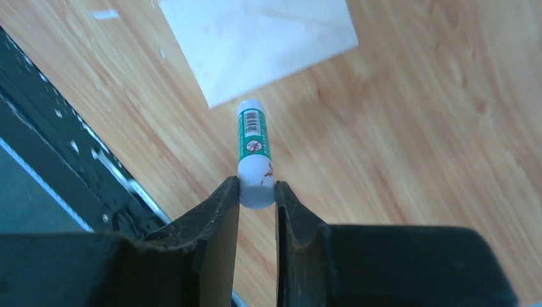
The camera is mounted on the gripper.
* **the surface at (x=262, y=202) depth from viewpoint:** 5 inches
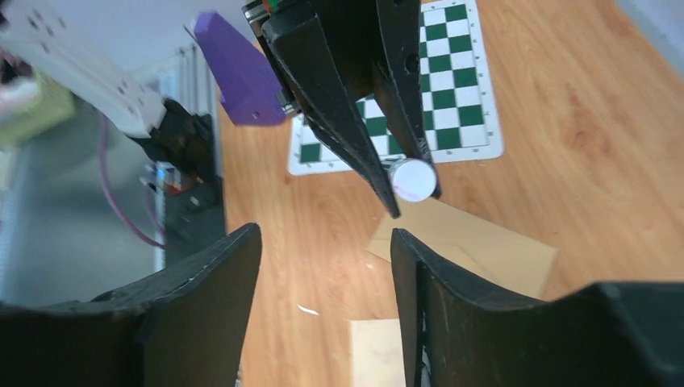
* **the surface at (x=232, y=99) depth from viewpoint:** 23 inches
